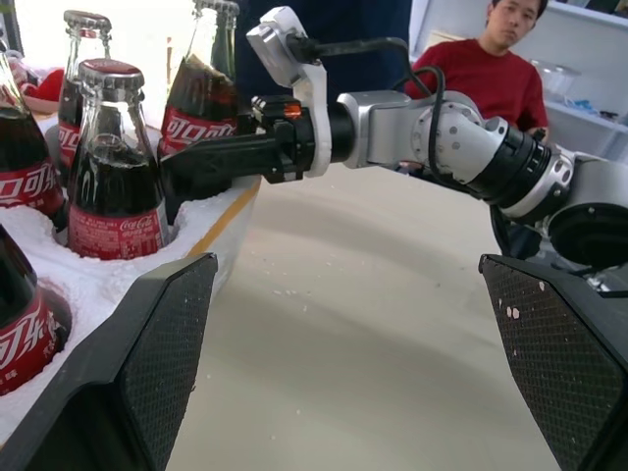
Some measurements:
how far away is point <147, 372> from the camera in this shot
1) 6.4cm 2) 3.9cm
1) 6.4cm
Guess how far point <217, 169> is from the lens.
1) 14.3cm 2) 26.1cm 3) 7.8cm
2) 26.1cm
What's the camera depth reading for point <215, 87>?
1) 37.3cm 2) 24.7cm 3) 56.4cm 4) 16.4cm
2) 24.7cm
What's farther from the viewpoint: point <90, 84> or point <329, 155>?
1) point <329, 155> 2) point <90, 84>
1) point <329, 155>
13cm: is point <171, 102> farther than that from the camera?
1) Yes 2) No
1) Yes
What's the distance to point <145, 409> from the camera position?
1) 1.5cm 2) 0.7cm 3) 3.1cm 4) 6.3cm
4) 6.3cm
